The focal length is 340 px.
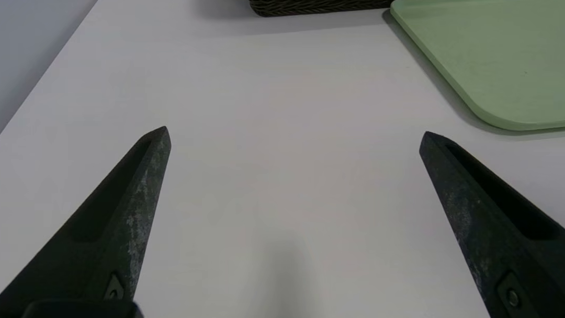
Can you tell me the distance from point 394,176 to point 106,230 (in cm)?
21.5

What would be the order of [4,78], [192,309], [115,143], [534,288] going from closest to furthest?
[534,288] < [192,309] < [115,143] < [4,78]

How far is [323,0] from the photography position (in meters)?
0.439

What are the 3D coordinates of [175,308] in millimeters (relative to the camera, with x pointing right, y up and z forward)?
(-60, -84, 189)

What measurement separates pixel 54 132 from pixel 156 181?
25.3 centimetres

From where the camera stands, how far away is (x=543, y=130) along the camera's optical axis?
0.282 m

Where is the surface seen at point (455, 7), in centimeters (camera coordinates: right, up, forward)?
(23.0, 20.3, 45.1)

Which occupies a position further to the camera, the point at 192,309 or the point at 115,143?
the point at 115,143

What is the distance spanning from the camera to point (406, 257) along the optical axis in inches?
8.21

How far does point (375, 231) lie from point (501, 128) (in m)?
0.156

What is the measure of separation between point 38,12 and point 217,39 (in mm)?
217

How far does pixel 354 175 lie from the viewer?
0.254 m

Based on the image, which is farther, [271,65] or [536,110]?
[271,65]

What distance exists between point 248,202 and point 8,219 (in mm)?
172

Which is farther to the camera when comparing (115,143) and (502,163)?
(115,143)

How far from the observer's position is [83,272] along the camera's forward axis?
6.5 cm

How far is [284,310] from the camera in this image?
188 millimetres

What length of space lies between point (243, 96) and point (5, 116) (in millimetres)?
239

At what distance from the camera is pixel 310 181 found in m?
0.252

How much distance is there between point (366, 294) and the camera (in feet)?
0.634

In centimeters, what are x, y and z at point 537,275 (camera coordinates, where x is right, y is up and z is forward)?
(5.3, -2.4, 7.2)

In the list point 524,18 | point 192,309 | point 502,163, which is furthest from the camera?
point 524,18

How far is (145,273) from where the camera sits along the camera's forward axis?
20.3 cm
